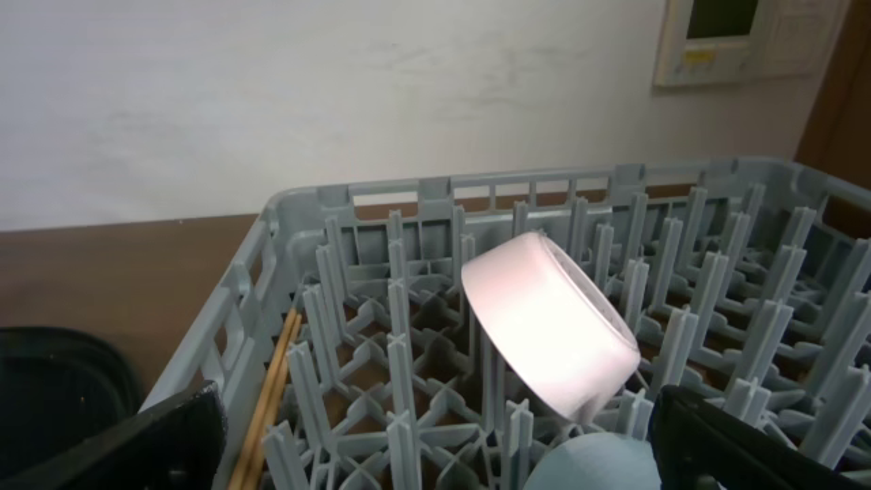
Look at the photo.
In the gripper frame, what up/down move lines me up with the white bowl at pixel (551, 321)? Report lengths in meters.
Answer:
0.057 metres down
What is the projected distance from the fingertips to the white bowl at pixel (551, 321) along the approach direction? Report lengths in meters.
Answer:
0.114 metres
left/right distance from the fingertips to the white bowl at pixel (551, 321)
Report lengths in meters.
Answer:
0.060 metres to the right
